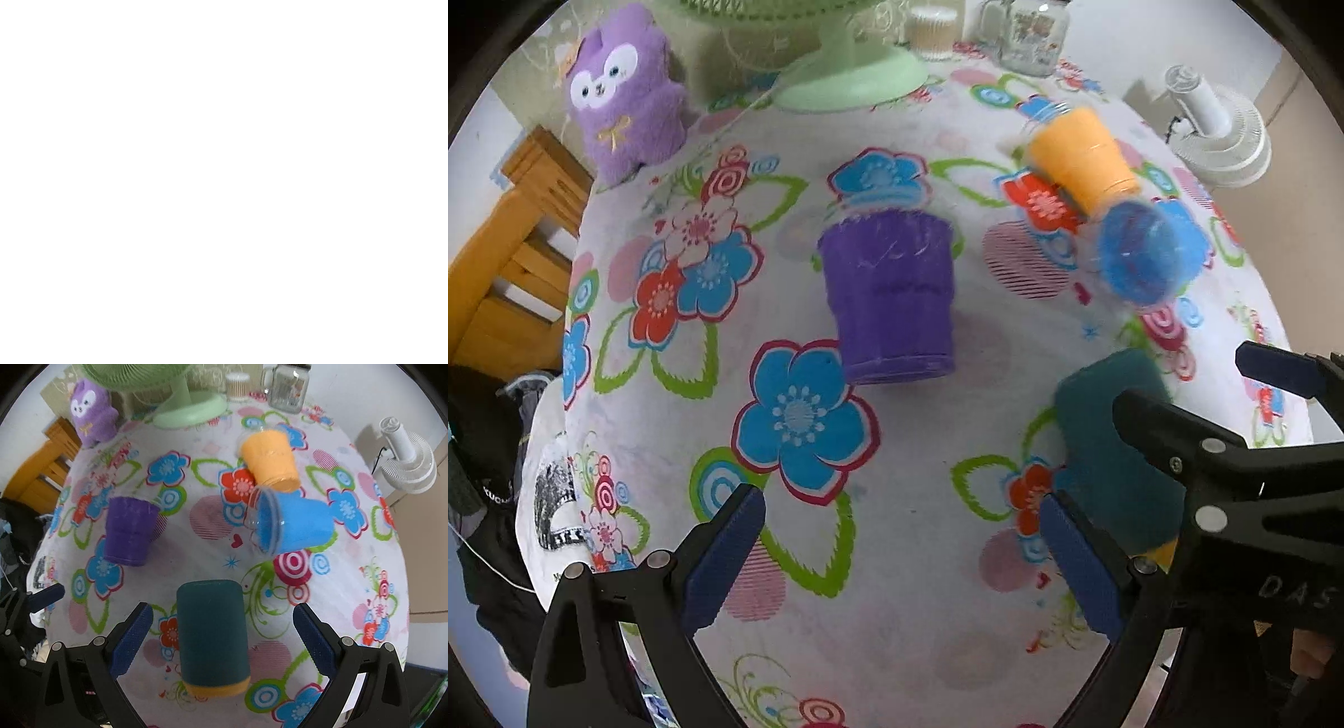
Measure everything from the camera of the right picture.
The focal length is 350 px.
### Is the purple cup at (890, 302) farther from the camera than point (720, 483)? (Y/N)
N

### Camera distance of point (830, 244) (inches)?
I'd estimate 5.8 in.

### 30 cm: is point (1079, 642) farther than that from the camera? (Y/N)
N

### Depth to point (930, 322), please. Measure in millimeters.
Depth: 146 mm.

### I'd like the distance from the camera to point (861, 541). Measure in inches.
It's about 6.9 in away.

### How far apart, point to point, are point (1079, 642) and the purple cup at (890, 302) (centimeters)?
About 23.5 cm, straight-line.

